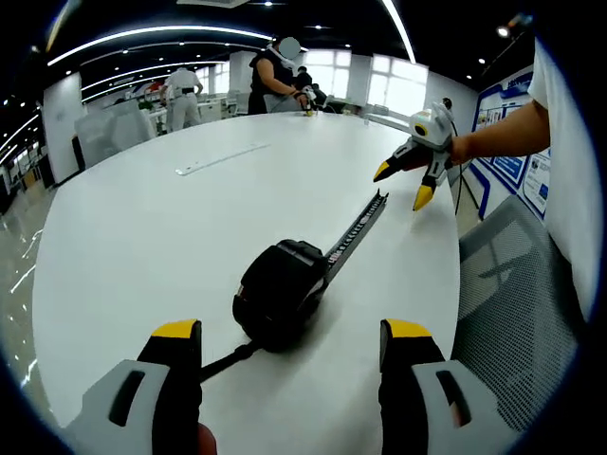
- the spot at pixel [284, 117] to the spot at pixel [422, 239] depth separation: 33.8 inches
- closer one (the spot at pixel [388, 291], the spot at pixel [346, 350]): the spot at pixel [346, 350]
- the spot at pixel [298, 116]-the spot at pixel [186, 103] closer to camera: the spot at pixel [298, 116]
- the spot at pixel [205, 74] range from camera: 176.0 inches
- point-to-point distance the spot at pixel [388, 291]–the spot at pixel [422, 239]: 5.9 inches
